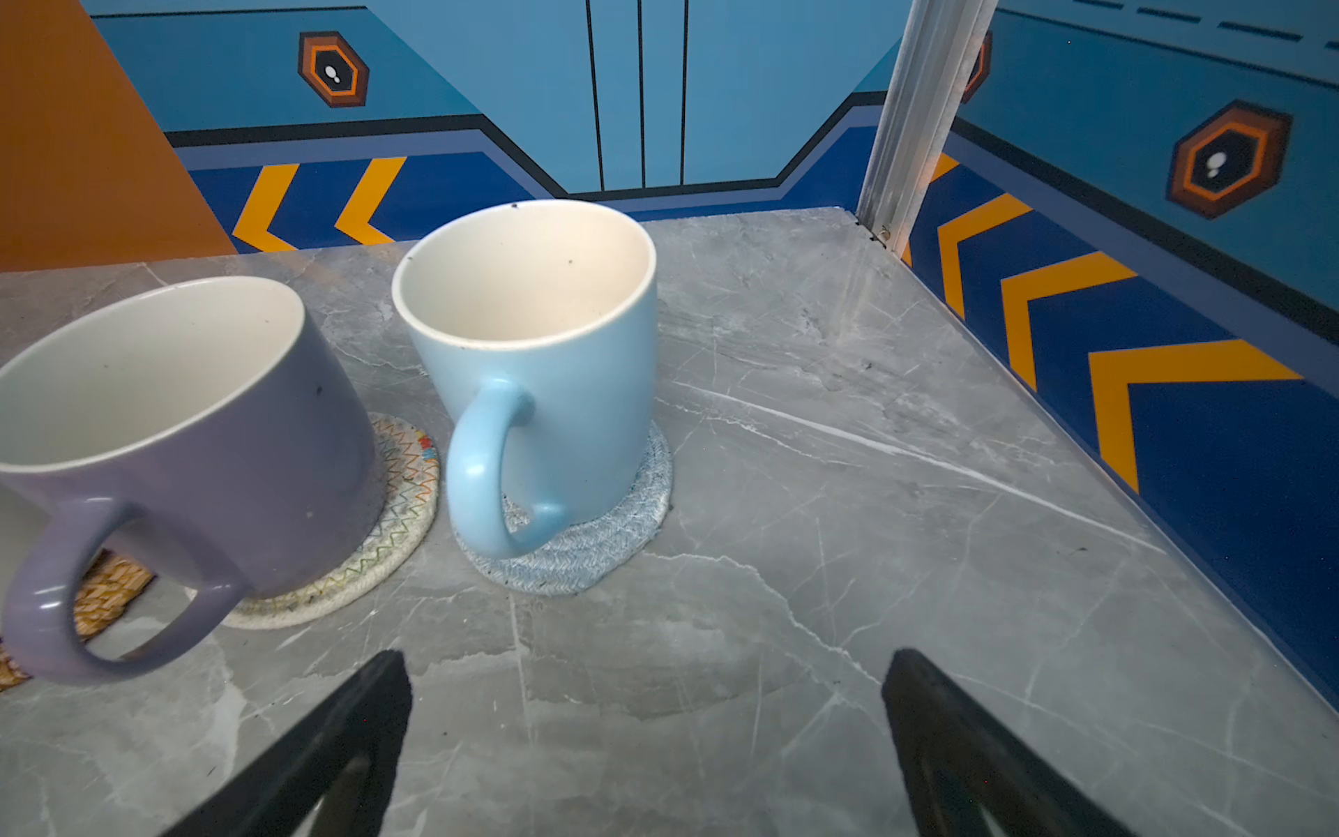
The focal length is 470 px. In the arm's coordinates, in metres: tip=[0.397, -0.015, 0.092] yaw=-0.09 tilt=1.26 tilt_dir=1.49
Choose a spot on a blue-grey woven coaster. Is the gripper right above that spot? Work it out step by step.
Blue-grey woven coaster: at (583, 553)
Spot straight below the gripper: (651, 767)
Offset right in the picture ≈ -0.028 m
Offset up in the picture ≈ 0.069 m
Picture right, in the arm's axes = (cos(yaw), sin(yaw)) = (cos(-0.09), sin(-0.09)) = (0.996, -0.090)
Picture up, in the arm's axes = (-sin(yaw), cos(yaw)) = (0.090, 0.996)
Move = offset right × picture right + offset up × picture up = -0.028 × (0.996, -0.090) + 0.069 × (0.090, 0.996) = (-0.022, 0.071) m
Target = tip + move = (0.397, -0.015) + (-0.022, 0.071) = (0.375, 0.056) m
Length of the move = √((-0.022)² + 0.071²) = 0.074 m
Lined up (within 0.02 m)? 0.074 ≥ 0.02, so no
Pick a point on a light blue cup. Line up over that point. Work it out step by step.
Light blue cup: at (523, 294)
Spot straight below the gripper: (651, 767)
Offset right in the picture ≈ -0.051 m
Offset up in the picture ≈ 0.135 m
Picture right, in the arm's axes = (cos(yaw), sin(yaw)) = (cos(-0.09), sin(-0.09)) = (0.996, -0.090)
Picture up, in the arm's axes = (-sin(yaw), cos(yaw)) = (0.090, 0.996)
Move = offset right × picture right + offset up × picture up = -0.051 × (0.996, -0.090) + 0.135 × (0.090, 0.996) = (-0.039, 0.139) m
Target = tip + move = (0.397, -0.015) + (-0.039, 0.139) = (0.358, 0.124) m
Length of the move = √((-0.039)² + 0.139²) = 0.144 m
Lined up already (within 0.02 m)? 0.144 ≥ 0.02, so no
